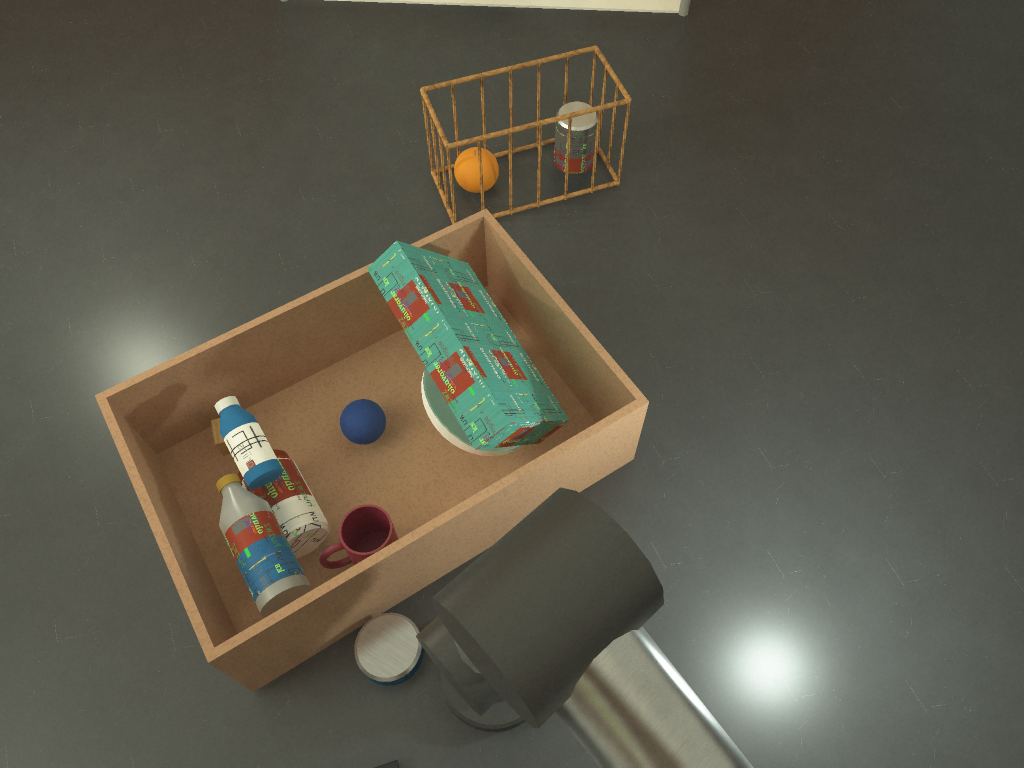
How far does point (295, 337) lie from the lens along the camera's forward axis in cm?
116.1

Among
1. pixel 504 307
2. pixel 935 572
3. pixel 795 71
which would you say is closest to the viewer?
pixel 935 572

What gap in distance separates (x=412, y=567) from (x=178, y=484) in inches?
15.84

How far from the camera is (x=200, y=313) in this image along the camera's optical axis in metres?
1.319

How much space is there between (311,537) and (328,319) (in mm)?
318

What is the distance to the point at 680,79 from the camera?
160.6 centimetres

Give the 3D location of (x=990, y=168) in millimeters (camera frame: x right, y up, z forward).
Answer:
(880, 396, 1468)

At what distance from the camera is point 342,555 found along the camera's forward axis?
1.099 meters

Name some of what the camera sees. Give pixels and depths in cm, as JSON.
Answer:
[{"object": "bottle", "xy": [247, 444], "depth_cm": 103.5}, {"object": "mug", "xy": [361, 535], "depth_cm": 110.0}]

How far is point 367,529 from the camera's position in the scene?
1097 mm

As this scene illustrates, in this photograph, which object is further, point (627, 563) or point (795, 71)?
point (795, 71)

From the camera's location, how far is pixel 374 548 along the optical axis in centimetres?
109.9

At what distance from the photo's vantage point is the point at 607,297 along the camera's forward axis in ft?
4.349

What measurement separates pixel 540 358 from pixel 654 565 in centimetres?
36.7

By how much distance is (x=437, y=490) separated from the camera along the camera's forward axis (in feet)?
3.764

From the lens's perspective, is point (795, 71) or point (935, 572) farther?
point (795, 71)

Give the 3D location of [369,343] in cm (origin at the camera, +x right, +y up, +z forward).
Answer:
(-22.7, 6.5, 127.3)

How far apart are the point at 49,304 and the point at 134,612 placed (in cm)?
57.9
